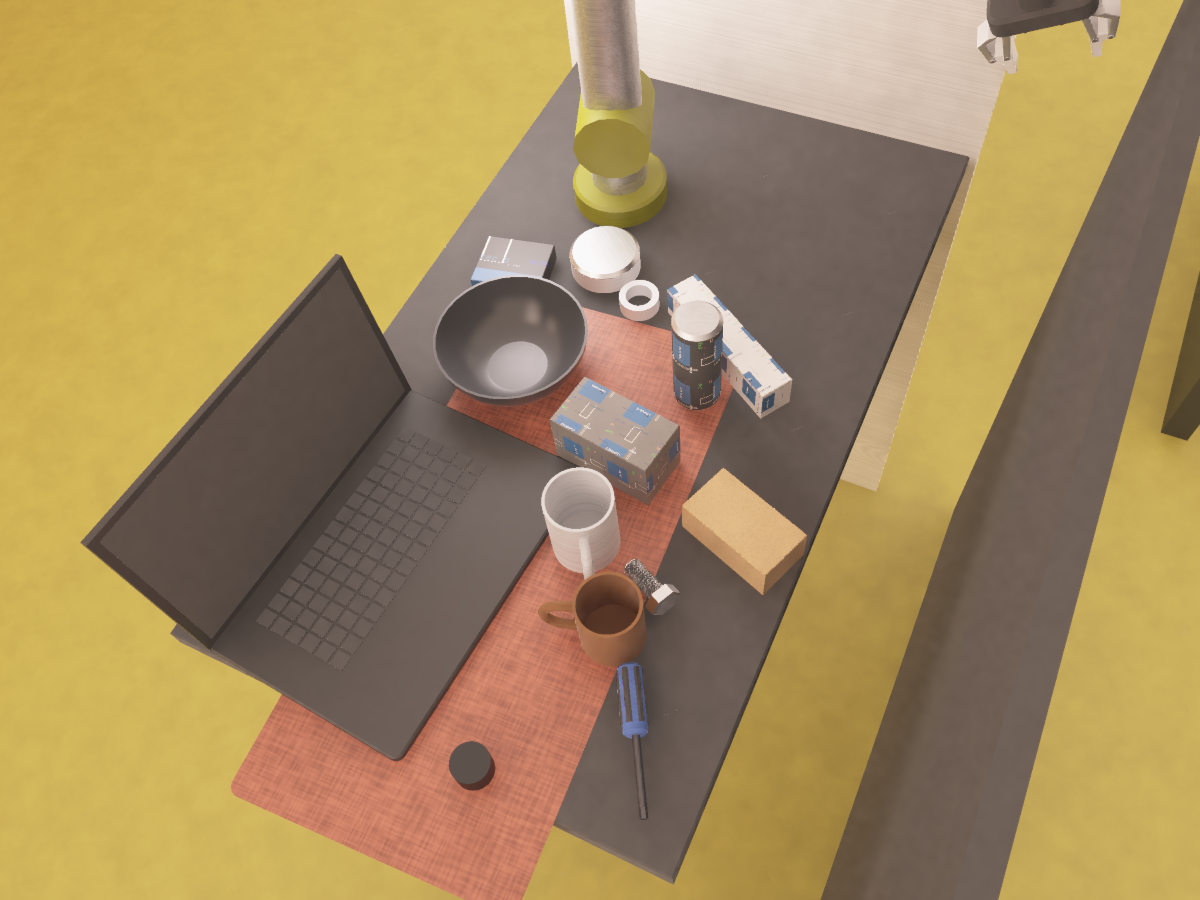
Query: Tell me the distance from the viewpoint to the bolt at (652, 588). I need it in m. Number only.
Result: 1.01
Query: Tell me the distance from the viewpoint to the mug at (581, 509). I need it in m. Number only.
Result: 1.08
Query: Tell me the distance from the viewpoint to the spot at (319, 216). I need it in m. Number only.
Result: 2.59
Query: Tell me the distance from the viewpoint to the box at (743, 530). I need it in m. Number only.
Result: 1.01
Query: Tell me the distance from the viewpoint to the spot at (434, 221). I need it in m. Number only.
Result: 2.55
